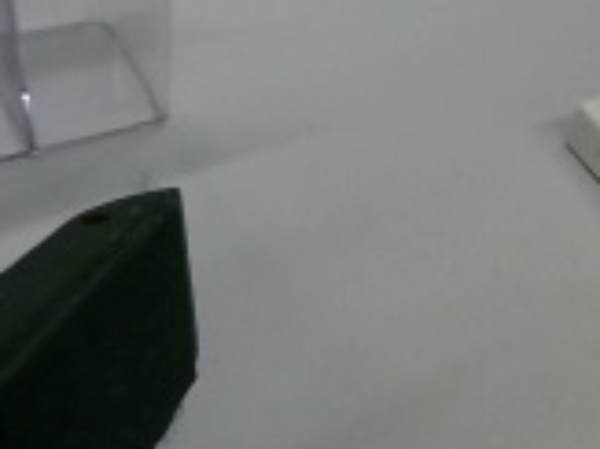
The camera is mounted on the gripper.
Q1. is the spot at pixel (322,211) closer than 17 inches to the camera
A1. Yes.

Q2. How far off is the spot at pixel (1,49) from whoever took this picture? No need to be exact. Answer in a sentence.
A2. The spot at pixel (1,49) is at a depth of 9 inches.

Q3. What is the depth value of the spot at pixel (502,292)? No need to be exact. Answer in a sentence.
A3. The distance from the camera to the spot at pixel (502,292) is 9 inches.

